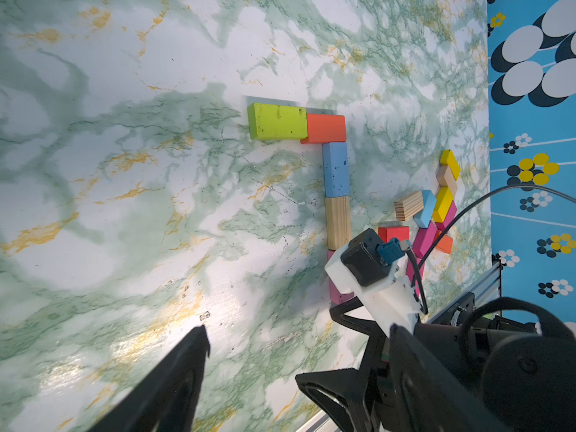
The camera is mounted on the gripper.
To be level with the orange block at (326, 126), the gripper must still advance 21.9 cm.
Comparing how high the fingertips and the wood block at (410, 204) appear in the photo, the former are lower.
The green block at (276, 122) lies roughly 18.7 cm from the fingertips.
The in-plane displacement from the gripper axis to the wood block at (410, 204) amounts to 18.5 cm right and 8.8 cm down.
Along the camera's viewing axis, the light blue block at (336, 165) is 28.5 cm out.
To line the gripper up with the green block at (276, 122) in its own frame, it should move 1.6 cm left and 4.7 cm up.
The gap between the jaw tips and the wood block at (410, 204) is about 34.5 cm.
